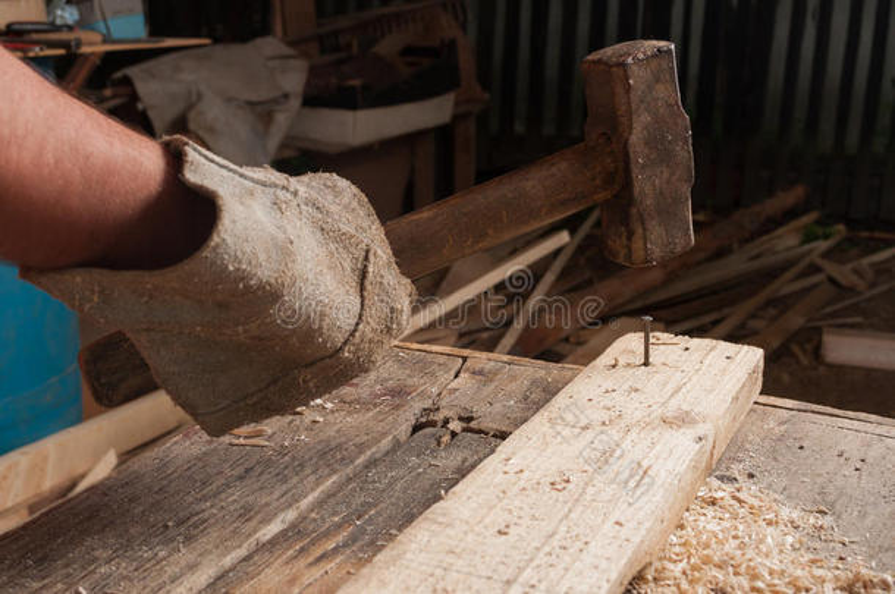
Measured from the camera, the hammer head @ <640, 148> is 3 ft away.
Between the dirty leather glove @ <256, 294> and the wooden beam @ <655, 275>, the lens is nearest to the dirty leather glove.
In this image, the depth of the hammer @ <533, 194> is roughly 3 ft.
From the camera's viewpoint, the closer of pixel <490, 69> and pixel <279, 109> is pixel <279, 109>.
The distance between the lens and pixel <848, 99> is 7 ft.
